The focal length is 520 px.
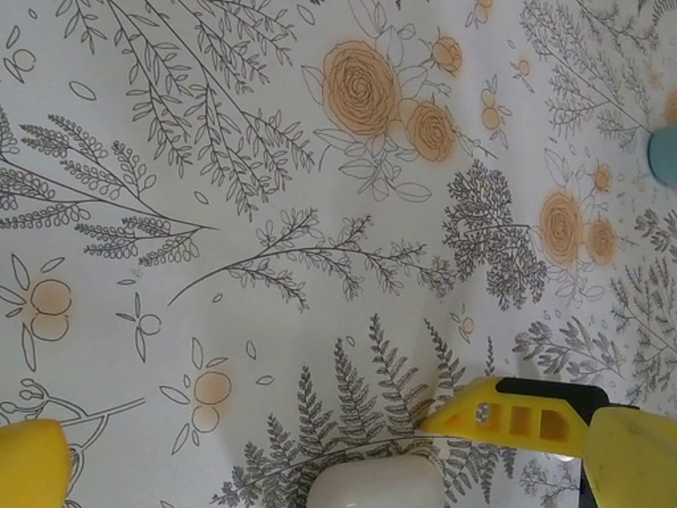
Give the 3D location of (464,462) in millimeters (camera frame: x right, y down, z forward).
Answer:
(58, 96, 239)

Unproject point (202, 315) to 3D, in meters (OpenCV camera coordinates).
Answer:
(-0.045, 0.020, 0.169)

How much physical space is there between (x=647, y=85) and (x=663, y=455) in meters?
0.353

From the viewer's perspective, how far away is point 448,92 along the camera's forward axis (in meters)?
0.242

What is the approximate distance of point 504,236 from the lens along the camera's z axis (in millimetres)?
261

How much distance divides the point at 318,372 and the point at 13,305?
104mm

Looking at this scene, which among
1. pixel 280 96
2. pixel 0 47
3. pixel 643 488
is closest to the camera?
pixel 643 488

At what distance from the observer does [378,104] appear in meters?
0.217

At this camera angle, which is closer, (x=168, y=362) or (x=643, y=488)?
(x=643, y=488)

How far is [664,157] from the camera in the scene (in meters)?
0.342

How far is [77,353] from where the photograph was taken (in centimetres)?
14.7

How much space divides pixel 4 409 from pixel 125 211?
0.064 m

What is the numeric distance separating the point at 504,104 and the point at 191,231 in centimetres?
17.8

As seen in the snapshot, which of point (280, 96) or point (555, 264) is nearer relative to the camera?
point (280, 96)

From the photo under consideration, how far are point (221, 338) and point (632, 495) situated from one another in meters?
0.125

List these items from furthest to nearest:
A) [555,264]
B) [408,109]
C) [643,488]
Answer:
1. [555,264]
2. [408,109]
3. [643,488]

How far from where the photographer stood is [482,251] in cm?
25.2

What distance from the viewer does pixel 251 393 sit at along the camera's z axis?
0.586 ft

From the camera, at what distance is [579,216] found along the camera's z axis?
0.988 ft

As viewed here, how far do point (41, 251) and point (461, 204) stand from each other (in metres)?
0.176

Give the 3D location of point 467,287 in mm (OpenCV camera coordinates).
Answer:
(60, 15, 244)

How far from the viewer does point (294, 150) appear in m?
0.192

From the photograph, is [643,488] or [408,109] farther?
[408,109]
